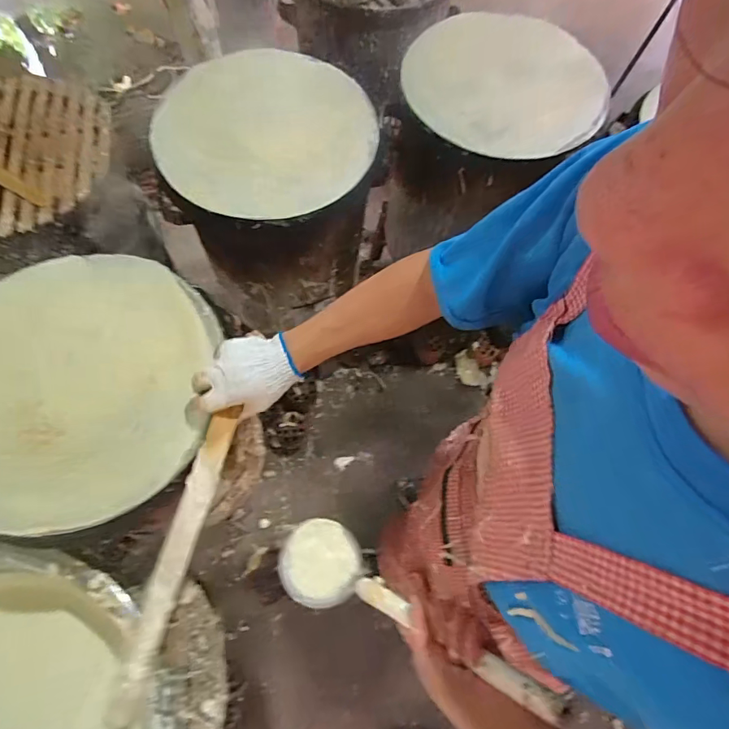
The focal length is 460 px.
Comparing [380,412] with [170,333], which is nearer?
[170,333]

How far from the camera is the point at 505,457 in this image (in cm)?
34.7

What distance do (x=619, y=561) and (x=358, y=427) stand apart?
4.067 ft

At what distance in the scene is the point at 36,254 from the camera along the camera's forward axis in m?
0.830

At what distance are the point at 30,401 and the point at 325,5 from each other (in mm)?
952

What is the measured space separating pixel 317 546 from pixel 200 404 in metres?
0.227

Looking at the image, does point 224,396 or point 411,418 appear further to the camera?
point 411,418

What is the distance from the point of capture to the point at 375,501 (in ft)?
4.414

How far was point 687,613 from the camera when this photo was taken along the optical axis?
0.642 ft

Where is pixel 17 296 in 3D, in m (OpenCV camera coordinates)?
(-0.492, -0.097, 0.640)

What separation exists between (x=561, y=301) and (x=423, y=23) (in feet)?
3.273

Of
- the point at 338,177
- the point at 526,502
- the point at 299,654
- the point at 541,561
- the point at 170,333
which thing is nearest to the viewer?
the point at 541,561

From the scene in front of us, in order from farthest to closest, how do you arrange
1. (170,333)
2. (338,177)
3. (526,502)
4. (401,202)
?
1. (401,202)
2. (338,177)
3. (170,333)
4. (526,502)

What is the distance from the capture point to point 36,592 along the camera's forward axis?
0.711 meters

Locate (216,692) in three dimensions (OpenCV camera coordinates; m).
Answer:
(-0.234, 0.517, 0.734)

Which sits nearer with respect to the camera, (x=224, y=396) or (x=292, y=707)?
(x=224, y=396)

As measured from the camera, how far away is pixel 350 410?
1.470 metres

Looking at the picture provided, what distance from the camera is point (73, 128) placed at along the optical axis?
857 millimetres

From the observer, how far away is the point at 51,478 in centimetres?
56.3

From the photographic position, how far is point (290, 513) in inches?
52.16

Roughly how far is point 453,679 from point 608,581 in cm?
24.1

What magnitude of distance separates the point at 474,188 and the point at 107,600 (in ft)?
3.032

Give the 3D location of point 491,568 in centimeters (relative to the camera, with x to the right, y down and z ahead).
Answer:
(9.0, 14.5, 33.4)
